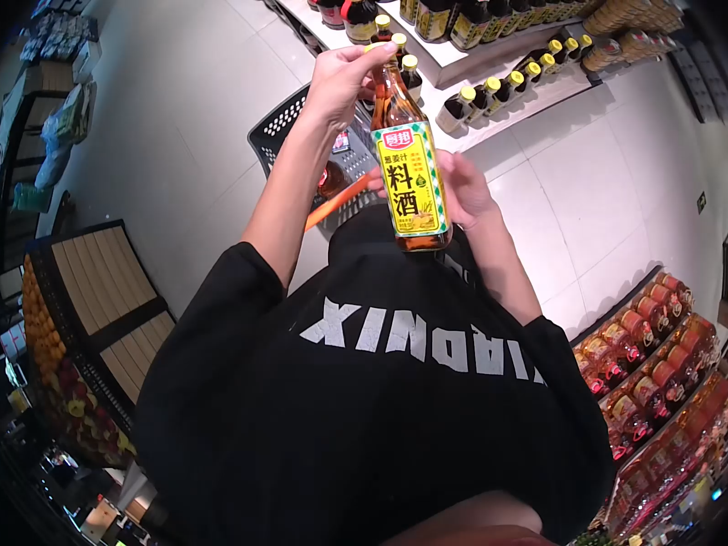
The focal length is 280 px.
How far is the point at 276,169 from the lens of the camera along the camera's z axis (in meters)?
0.291

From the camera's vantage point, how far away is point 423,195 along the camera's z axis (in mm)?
276

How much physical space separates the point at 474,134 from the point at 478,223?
0.502 meters

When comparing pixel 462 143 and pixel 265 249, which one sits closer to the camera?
pixel 265 249

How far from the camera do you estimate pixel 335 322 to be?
222mm

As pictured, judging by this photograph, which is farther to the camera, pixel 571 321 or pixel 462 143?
pixel 571 321

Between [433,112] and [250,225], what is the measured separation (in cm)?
64.9

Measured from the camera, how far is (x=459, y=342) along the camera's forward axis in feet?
0.801

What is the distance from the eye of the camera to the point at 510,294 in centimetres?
35.6

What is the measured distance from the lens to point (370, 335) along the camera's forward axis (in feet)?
0.705

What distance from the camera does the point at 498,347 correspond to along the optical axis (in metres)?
0.244

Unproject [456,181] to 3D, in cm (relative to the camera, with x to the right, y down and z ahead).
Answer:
(11.1, -11.1, 31.1)

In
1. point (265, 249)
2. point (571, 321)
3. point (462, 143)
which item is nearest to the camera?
point (265, 249)

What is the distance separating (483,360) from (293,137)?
29.2 centimetres

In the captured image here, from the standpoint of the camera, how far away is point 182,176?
4.628ft

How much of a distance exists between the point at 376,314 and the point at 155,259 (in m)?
1.896

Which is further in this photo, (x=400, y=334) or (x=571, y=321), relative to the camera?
(x=571, y=321)

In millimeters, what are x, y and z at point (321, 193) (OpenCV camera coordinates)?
(-175, -328, 1116)

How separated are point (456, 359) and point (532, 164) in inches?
57.79

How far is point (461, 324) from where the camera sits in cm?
26.7

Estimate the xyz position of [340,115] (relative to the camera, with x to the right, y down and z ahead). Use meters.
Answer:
(-0.025, -0.171, 0.269)

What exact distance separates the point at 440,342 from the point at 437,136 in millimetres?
653

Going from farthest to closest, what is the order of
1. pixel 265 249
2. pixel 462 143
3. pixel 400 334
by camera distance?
1. pixel 462 143
2. pixel 265 249
3. pixel 400 334
